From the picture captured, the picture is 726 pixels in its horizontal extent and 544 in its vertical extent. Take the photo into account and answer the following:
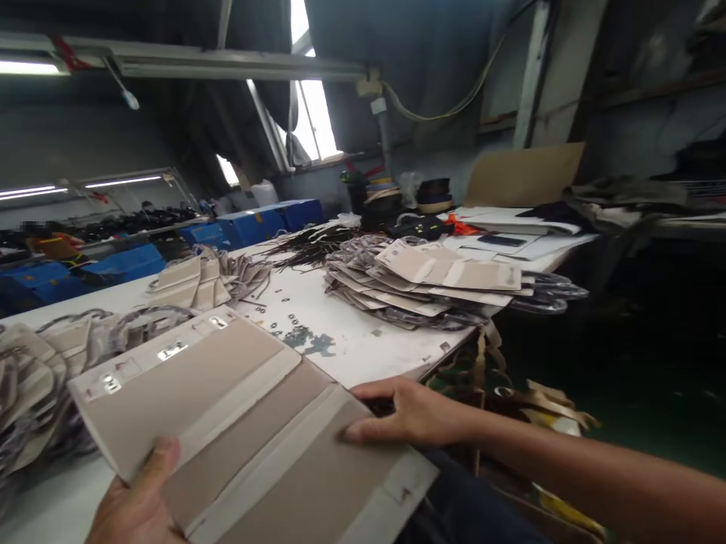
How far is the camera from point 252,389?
9.85 inches

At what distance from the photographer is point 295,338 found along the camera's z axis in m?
0.641

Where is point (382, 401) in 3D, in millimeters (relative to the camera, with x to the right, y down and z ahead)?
(19, 191, 270)

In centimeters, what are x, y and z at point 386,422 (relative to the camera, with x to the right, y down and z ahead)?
(2.2, 20.6, 25.1)

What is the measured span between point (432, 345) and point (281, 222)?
247.9cm

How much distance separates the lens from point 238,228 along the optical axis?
2386mm

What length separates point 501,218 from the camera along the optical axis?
1.259m

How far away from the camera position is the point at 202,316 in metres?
0.314

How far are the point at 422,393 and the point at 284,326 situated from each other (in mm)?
525

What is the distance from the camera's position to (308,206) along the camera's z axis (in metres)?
2.749

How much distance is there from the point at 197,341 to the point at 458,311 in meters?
0.570

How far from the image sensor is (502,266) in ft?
2.407

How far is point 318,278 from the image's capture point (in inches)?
39.60

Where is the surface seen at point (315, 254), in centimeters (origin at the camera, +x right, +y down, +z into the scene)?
(-26.9, -12.8, 129.7)

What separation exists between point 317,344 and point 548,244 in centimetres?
99.5

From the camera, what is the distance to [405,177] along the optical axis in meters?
1.681

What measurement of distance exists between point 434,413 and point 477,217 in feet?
4.270

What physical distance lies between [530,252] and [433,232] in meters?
0.419
